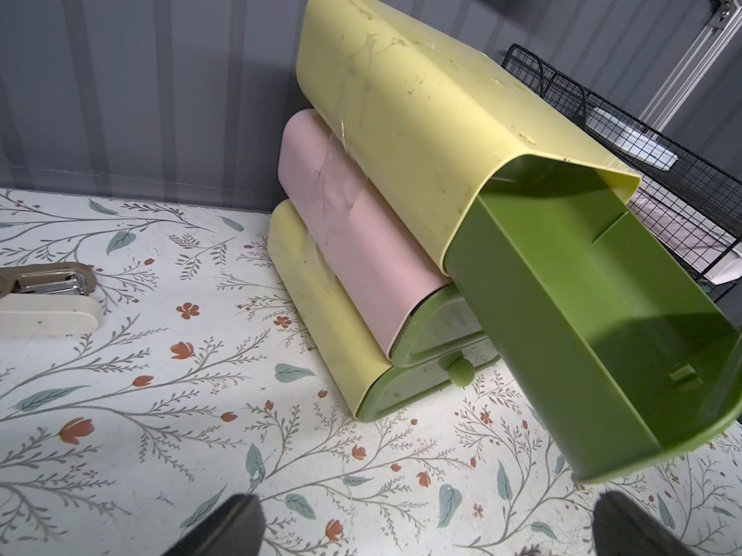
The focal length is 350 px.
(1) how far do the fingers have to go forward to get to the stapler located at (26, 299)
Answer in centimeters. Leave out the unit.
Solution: 14.1
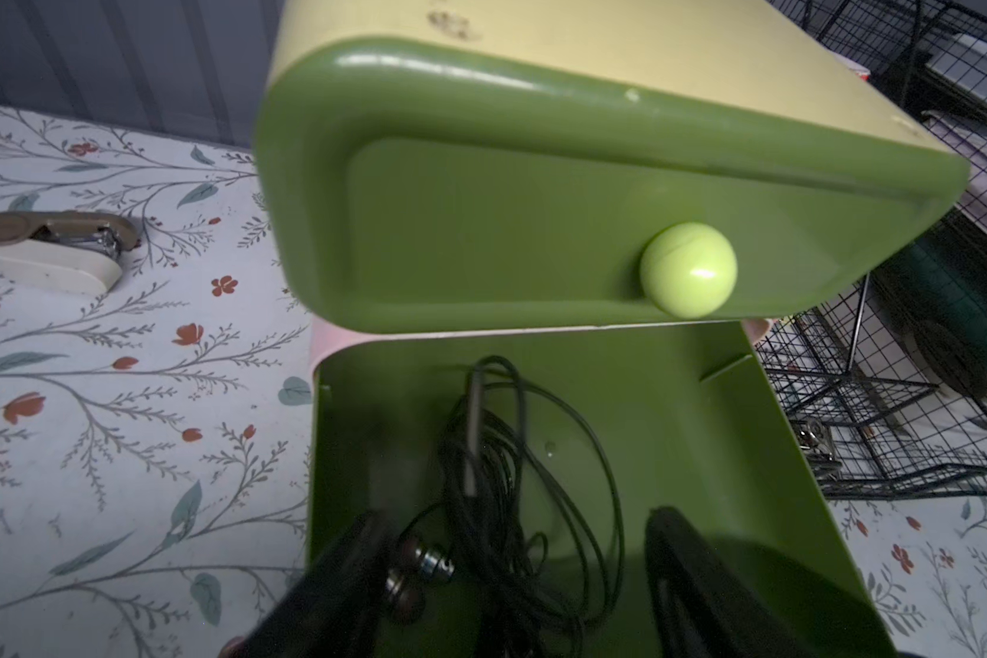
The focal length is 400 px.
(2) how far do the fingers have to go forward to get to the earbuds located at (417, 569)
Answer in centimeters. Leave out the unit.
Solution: 2.3
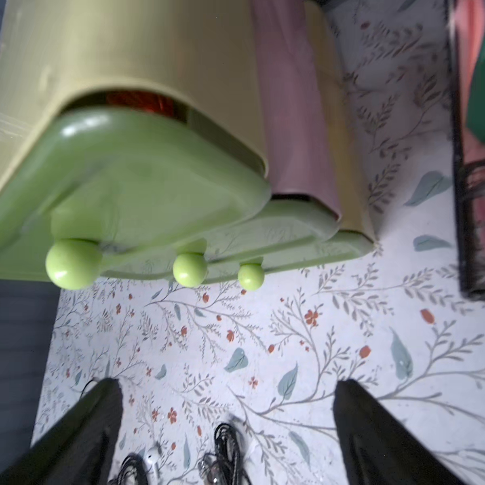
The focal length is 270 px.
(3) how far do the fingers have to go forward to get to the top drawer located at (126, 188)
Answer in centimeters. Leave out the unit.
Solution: 1.7
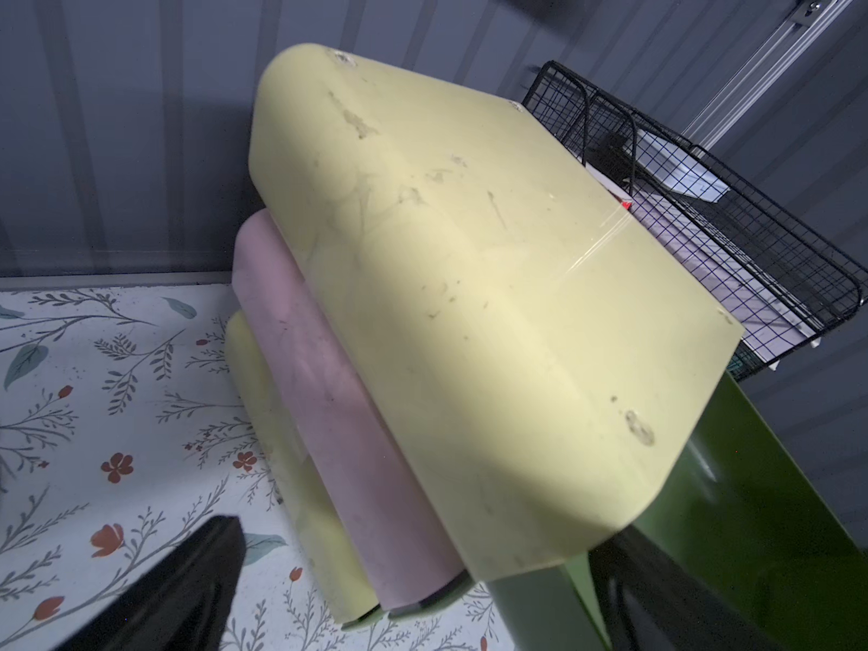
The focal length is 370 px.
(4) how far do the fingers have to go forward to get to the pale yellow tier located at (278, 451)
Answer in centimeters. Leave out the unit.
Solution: 10.5
